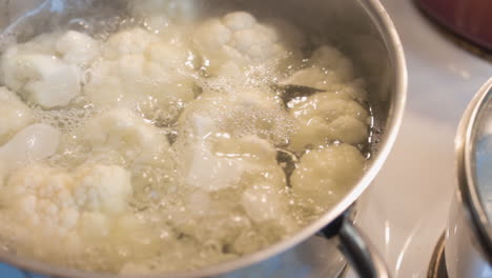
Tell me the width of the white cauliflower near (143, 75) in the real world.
around 5.5 centimetres
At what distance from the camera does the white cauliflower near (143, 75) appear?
around 38.2 centimetres
